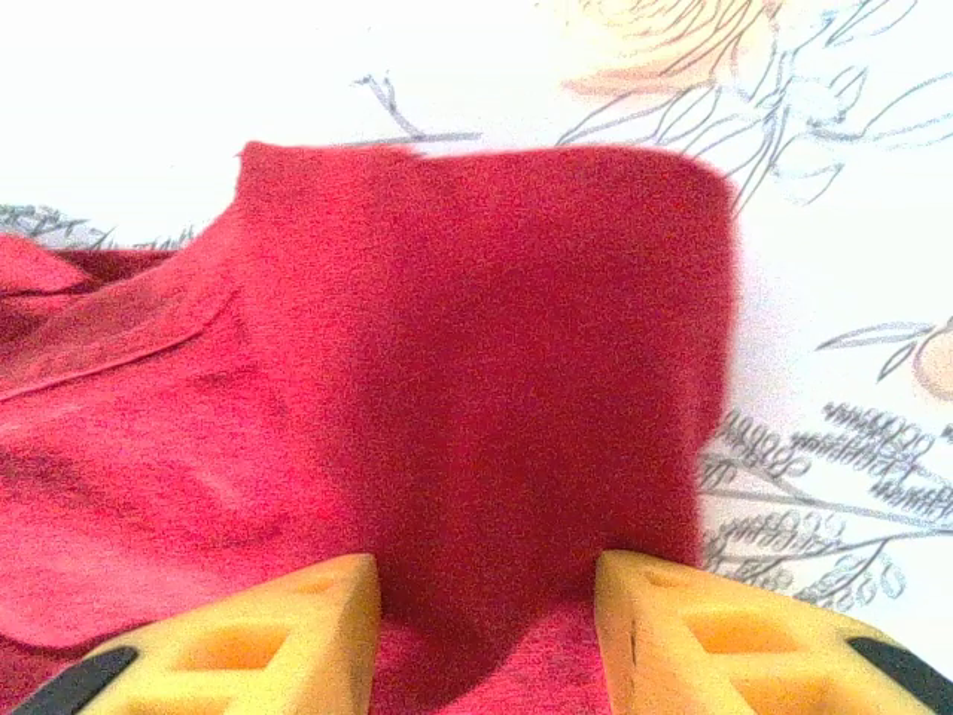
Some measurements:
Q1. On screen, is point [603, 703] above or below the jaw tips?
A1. Below.

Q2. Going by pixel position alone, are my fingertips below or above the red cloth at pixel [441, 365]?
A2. Below.

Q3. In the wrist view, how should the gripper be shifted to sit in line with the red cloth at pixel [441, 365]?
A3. Left: 0.7 centimeters, up: 3.2 centimeters.

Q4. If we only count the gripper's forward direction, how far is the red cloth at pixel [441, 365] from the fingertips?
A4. Roughly 1.3 centimeters.

